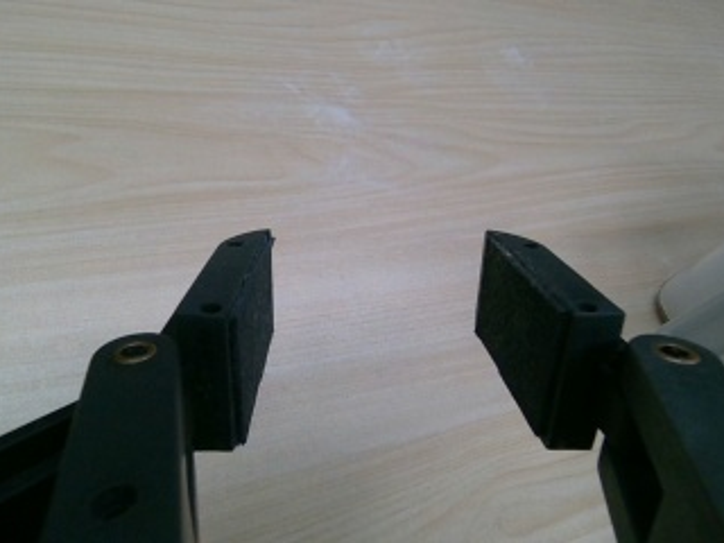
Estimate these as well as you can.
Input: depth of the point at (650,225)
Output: 28.5 cm
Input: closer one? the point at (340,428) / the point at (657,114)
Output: the point at (340,428)
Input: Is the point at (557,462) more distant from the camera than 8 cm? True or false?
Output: true
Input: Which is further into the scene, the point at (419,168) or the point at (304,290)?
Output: the point at (419,168)
